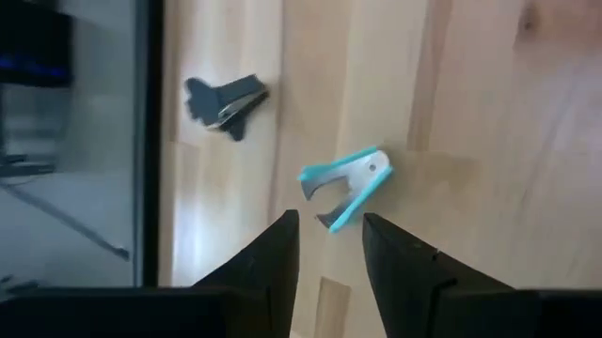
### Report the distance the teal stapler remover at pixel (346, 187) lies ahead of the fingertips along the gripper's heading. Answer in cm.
8.8 centimeters.

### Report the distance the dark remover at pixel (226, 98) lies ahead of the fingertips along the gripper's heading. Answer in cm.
11.2 centimeters.

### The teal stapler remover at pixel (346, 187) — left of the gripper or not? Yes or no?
No.

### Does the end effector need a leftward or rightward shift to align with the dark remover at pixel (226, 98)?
Left.

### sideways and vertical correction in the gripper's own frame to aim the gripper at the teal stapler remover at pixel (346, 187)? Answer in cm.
Right 1.8 centimeters, down 2.2 centimeters.

